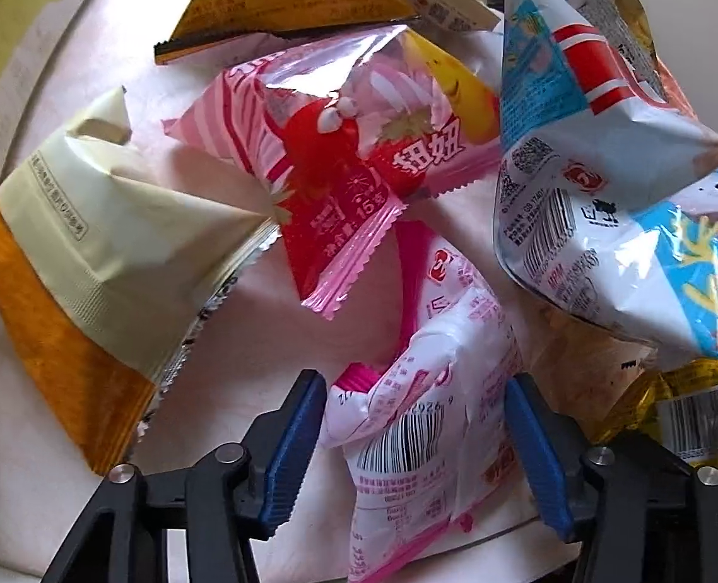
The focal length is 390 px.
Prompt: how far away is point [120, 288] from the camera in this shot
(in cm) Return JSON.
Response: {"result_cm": 9.7}

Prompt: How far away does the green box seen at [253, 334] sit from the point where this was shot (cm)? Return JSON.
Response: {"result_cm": null}

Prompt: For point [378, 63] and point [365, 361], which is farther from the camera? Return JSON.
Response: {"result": "point [365, 361]"}

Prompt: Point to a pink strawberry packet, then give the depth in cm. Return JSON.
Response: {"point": [348, 161], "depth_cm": 10.6}

